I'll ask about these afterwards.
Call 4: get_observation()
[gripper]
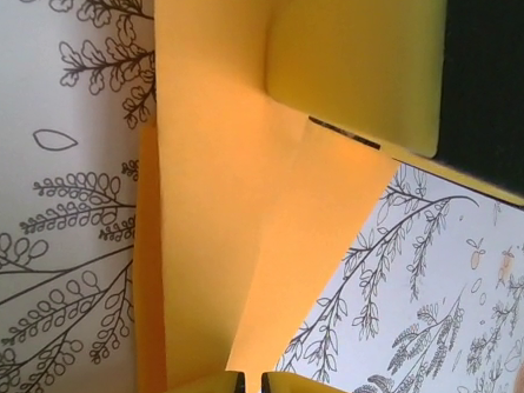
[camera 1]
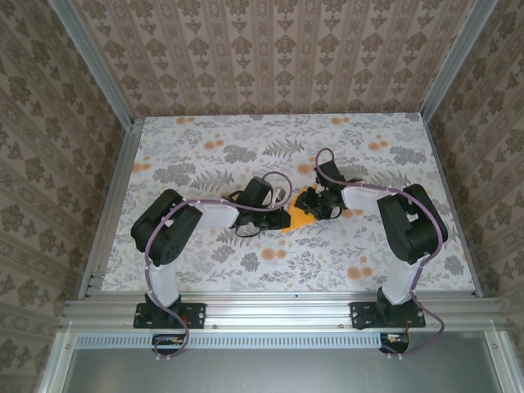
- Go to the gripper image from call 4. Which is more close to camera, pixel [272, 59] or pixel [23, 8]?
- Looks like pixel [23, 8].
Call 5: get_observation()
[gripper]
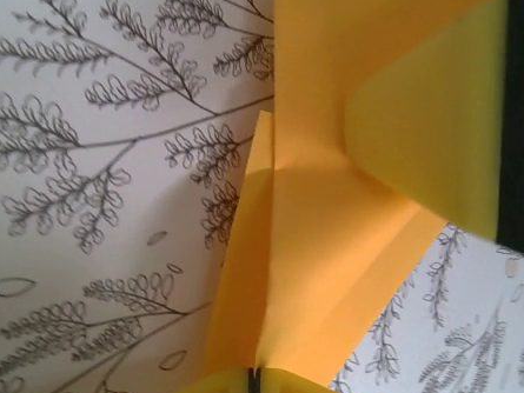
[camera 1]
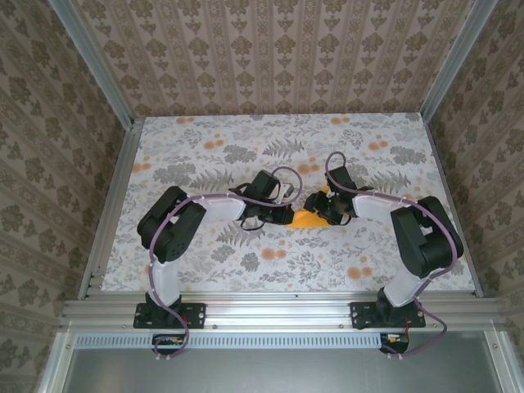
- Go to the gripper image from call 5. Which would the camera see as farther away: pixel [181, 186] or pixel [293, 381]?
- The farther one is pixel [181, 186].
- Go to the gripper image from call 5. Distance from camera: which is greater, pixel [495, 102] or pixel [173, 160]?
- My answer is pixel [173, 160].
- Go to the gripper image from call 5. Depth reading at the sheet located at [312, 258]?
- Somewhere near 10.4 cm.
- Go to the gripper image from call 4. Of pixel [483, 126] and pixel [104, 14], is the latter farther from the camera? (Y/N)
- Y
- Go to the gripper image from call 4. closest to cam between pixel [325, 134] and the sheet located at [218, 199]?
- The sheet located at [218, 199].
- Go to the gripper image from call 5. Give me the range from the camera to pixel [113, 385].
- Roughly 9.0 cm.
